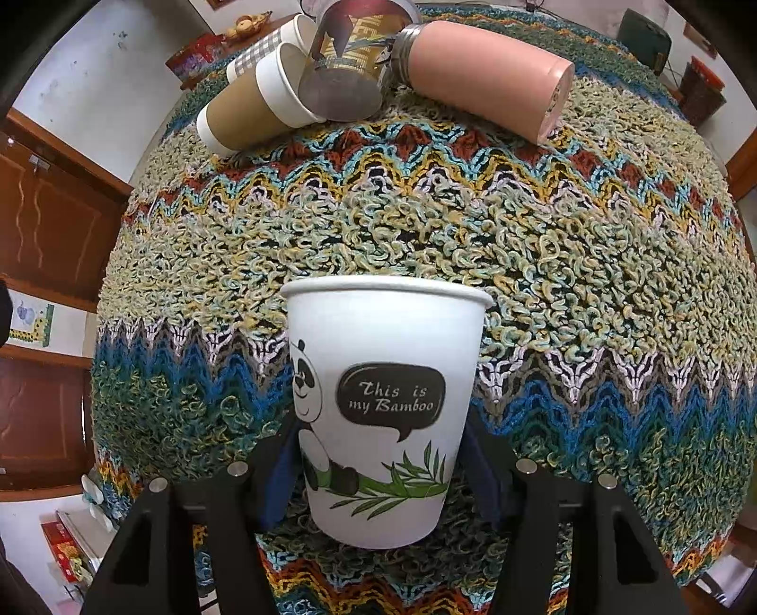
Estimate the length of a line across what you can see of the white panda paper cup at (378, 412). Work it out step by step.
Real size: about 5.3 cm
Edges: (295, 412), (466, 412)
Size in the image = 466 - 295 = 171 px
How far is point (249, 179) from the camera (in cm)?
17.1
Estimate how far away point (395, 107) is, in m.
0.159
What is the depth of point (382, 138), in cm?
15.1
